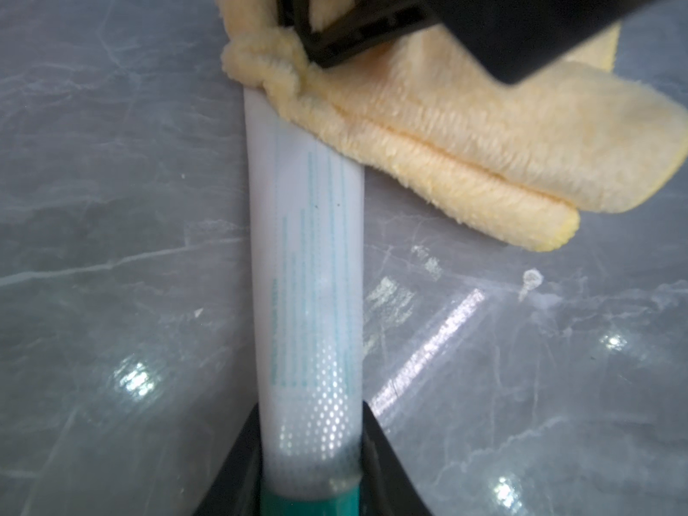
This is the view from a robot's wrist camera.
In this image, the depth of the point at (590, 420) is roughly 4.8 inches.
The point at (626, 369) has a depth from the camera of 5.0 inches.
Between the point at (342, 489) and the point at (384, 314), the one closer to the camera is the point at (342, 489).
